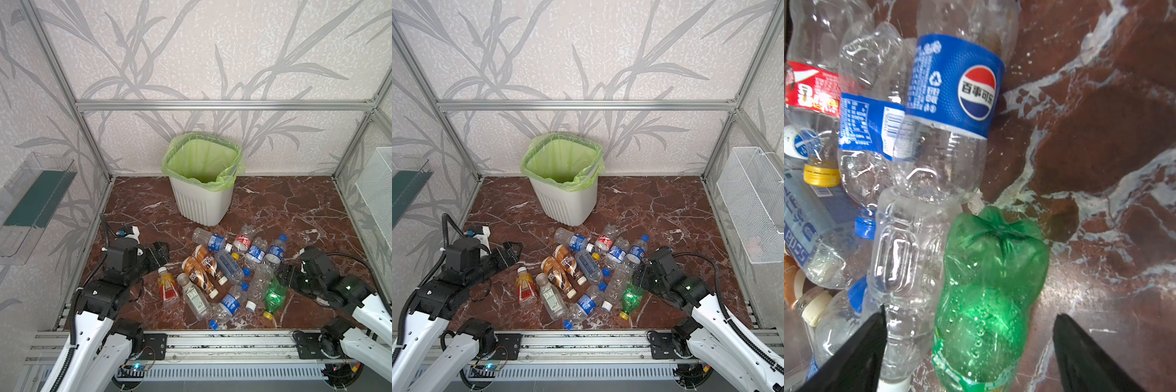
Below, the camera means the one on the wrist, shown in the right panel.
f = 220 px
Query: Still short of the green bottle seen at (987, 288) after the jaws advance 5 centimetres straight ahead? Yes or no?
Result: No.
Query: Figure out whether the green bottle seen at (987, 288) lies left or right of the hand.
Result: Going by the photo, right.
